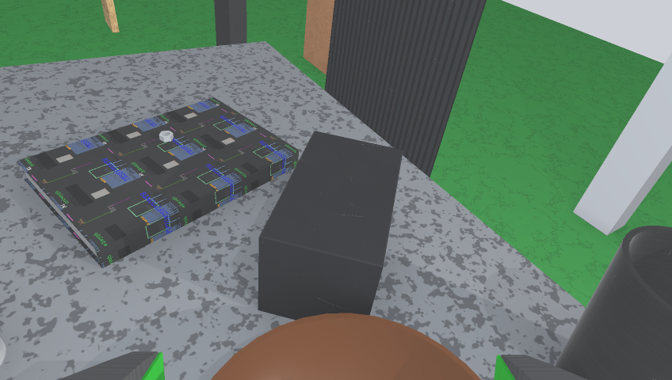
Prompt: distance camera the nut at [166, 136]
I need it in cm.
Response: 35.8 cm

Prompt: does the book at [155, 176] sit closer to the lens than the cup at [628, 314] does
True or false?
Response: False

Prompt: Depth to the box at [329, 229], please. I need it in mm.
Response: 234 mm

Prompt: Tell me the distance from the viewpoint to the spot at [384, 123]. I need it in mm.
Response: 1698 mm

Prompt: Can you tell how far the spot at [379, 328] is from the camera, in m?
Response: 0.225 m

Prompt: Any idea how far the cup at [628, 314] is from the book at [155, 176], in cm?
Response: 30.5 cm

